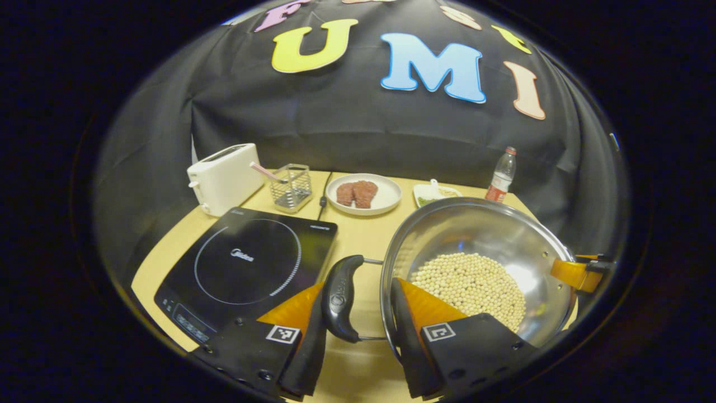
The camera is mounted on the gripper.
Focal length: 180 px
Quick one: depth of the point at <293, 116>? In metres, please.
0.571 metres
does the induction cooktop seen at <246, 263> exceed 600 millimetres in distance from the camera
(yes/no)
No
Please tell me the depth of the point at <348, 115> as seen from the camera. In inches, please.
21.6 inches
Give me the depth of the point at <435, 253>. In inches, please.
9.1 inches
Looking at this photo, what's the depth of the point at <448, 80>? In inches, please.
16.2 inches
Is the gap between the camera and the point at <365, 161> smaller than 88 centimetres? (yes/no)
Yes
